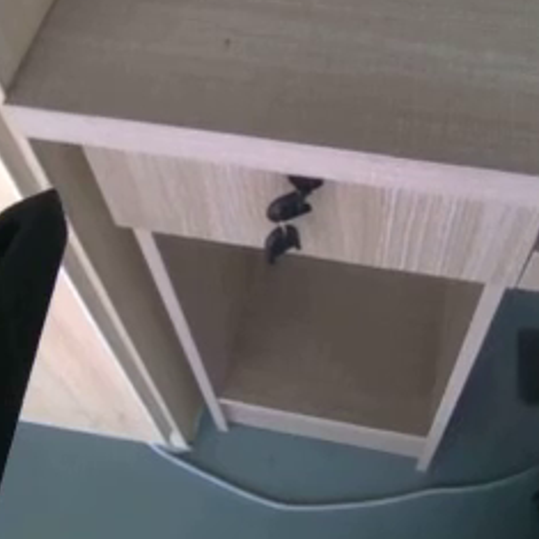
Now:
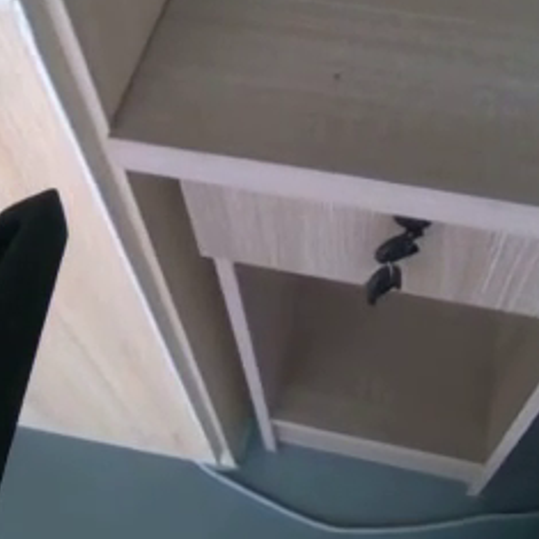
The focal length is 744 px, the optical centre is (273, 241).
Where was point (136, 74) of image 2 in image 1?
[35, 42]
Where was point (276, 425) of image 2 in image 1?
[224, 404]
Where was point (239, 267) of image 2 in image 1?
[158, 237]
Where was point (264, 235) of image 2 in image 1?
[172, 200]
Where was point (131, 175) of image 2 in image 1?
[34, 142]
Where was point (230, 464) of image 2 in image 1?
[181, 445]
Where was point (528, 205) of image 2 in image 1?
[405, 157]
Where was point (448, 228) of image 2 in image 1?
[340, 186]
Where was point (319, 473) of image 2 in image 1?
[272, 452]
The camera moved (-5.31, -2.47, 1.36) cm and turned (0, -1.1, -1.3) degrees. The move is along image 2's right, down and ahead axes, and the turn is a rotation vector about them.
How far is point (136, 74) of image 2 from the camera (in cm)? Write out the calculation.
In image 1: (35, 42)
Lens distortion: small
With the camera's turn undone = (35, 42) rotated by (0, 1.1, 1.3) degrees = (55, 38)
Parallax in x = 55 - 136 = -81 px
Pixels from centre = 55 - 273 = -218 px
Depth = (focal length × move right - pixels from centre × move ahead) / parallax = (744 × (-5.31) - (-218) × 1.36) / (-81) = (-3950.64 - (-296.48)) / (-81) = -3654.16 / (-81) = 45.1 cm
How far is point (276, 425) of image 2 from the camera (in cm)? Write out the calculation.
In image 1: (224, 404)
Lens distortion: small
With the camera's turn undone = (224, 404) rotated by (0, 1.1, 1.3) degrees = (235, 403)
Parallax in x = 235 - 276 = -41 px
Pixels from centre = 235 - 273 = -38 px
Depth = (focal length × move right - pixels from centre × move ahead) / parallax = (744 × (-5.31) - (-38) × 1.36) / (-41) = (-3950.64 - (-51.68)) / (-41) = -3898.96 / (-41) = 95.1 cm
